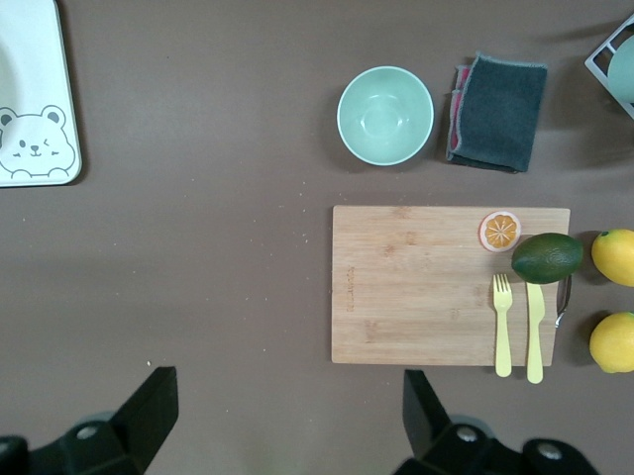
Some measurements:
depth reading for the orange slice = 52.9 cm
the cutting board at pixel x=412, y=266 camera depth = 54.8 cm
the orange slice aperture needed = 5.6 cm
